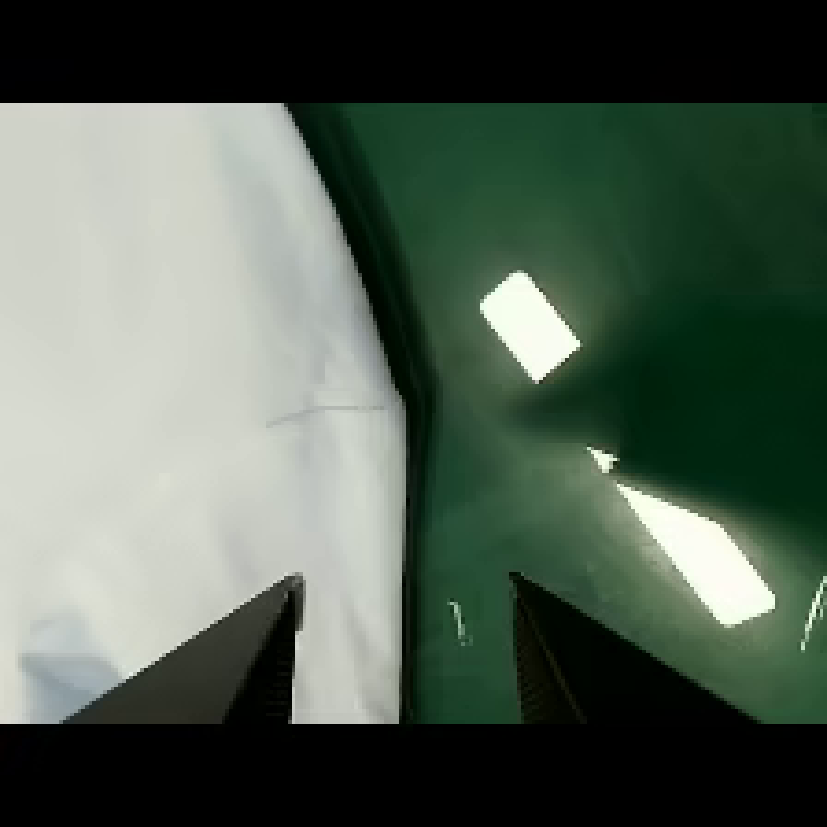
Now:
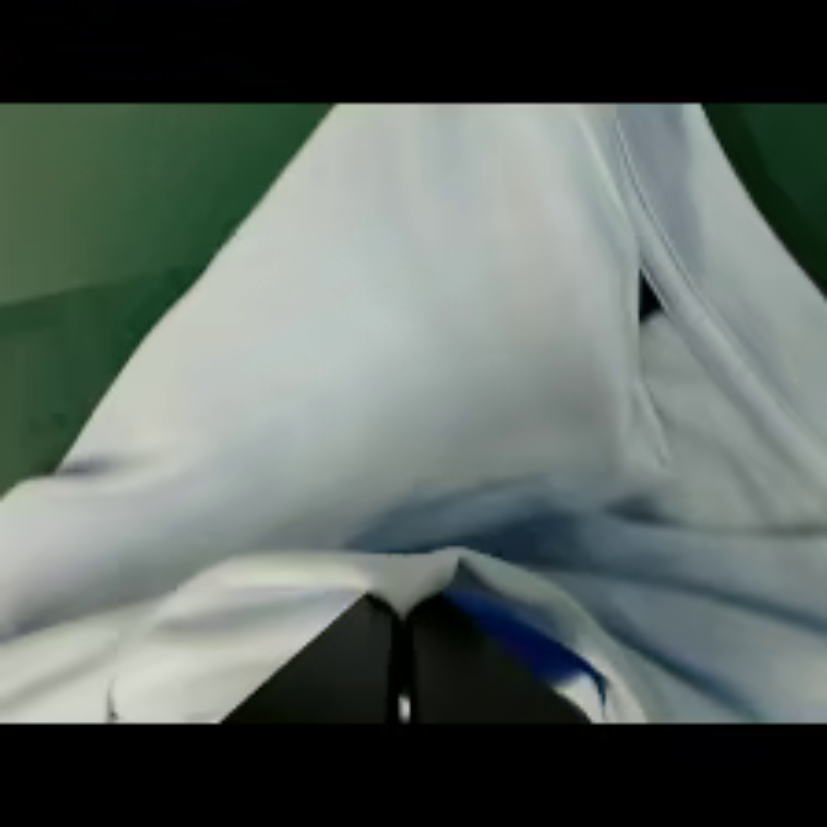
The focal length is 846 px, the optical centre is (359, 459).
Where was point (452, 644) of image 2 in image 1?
on the gripper
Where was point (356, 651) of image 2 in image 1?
on the gripper
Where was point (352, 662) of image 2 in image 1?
on the gripper
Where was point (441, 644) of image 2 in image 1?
on the gripper
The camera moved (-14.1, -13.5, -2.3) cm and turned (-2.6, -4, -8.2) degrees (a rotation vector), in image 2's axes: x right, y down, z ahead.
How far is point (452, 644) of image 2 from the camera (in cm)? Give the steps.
Match in image 1: it moves with the camera, so can't triangulate
Estimated depth: about 15.4 cm
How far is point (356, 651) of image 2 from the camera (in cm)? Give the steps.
Match in image 1: it moves with the camera, so can't triangulate
Estimated depth: about 15.1 cm
